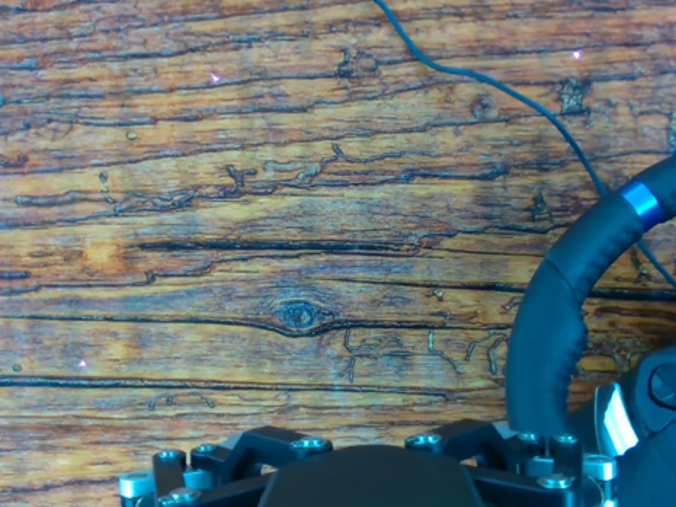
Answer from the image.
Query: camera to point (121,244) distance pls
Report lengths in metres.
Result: 0.454 metres.
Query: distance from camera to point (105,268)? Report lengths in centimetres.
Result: 45.5 centimetres.
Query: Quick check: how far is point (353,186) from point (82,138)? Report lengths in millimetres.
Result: 186 millimetres.
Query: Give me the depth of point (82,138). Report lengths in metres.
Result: 0.455 metres.
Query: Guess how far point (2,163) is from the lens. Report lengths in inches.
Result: 18.0 inches.
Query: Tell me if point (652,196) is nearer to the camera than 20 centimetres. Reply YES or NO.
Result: NO.
